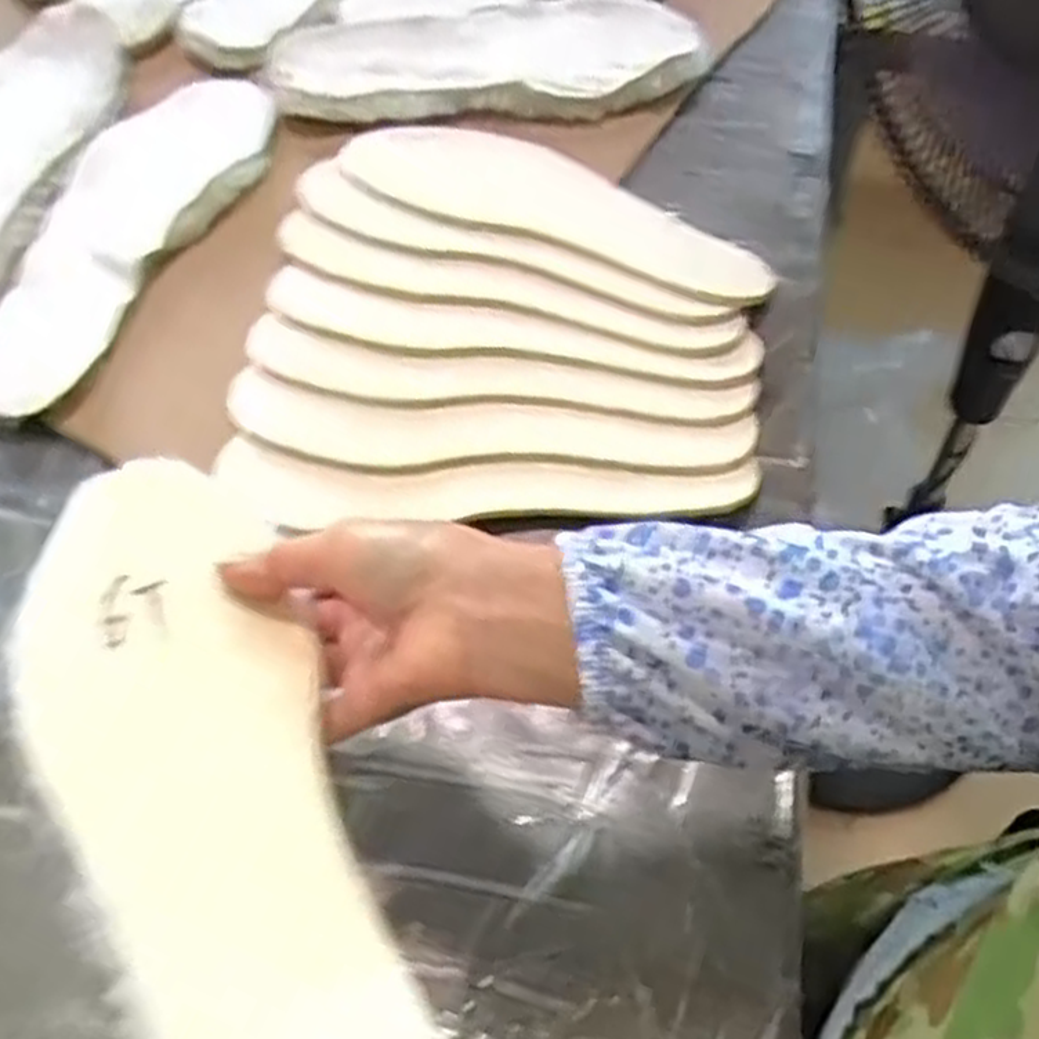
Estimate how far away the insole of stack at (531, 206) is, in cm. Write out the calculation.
Endpoints: (344, 146), (775, 277)
True span: about 28.1 cm
Span in pixels = sqrt((775 - 344)^2 + (277 - 146)^2) = 450 px
Focal length: about 1080 px
Depth = focal length * true span / span in pixels = 1080 * 28.1 / 450 = 67.4 cm
